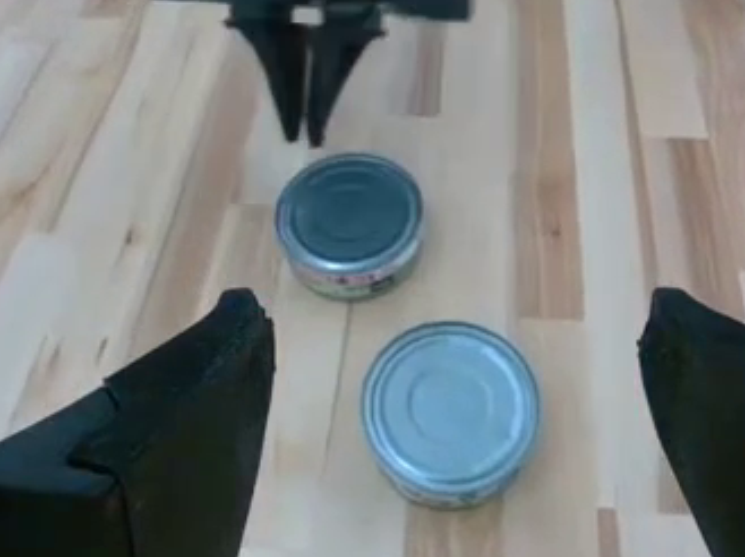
Input: The green-label tuna tin at x=347, y=213: left or right of the hand?
Output: left
Input: Quick one: in the hand's frame, is the tuna can at x=449, y=395 up or down from the tool line, and how far (mm)? Roughly is fine.
Output: down by 156 mm
